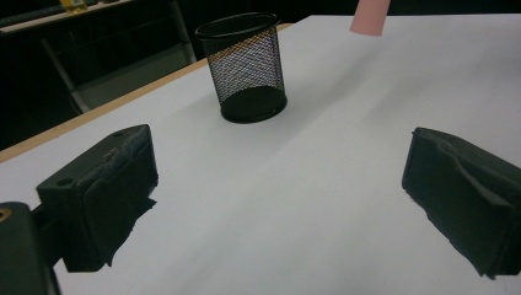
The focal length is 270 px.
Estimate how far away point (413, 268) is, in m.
0.15
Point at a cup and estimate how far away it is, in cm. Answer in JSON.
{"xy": [240, 39], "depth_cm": 24.9}
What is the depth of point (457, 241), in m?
0.07
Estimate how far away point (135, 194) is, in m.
0.07
